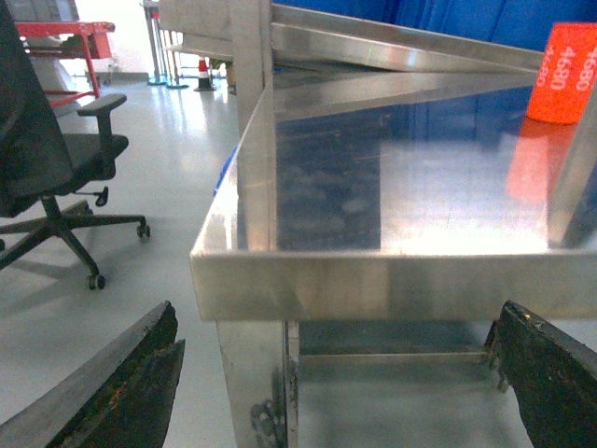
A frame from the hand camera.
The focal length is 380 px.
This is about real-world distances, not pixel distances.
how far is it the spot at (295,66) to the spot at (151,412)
70.1cm
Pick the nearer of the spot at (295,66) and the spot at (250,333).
The spot at (250,333)
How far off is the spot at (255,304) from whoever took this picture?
18.7cm
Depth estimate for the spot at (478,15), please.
69.3cm
